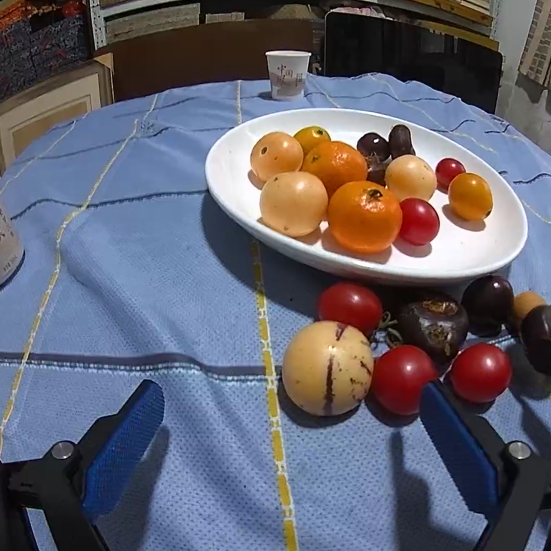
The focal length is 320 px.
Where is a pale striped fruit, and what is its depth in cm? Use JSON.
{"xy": [327, 367], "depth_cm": 12.0}
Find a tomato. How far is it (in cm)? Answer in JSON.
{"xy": [402, 378], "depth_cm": 12.6}
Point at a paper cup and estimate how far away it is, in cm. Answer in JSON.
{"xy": [288, 75], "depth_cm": 41.7}
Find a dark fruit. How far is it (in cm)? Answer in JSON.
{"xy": [543, 335], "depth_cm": 12.2}
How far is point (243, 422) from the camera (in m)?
0.132
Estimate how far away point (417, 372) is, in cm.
12.6
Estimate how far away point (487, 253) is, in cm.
19.4
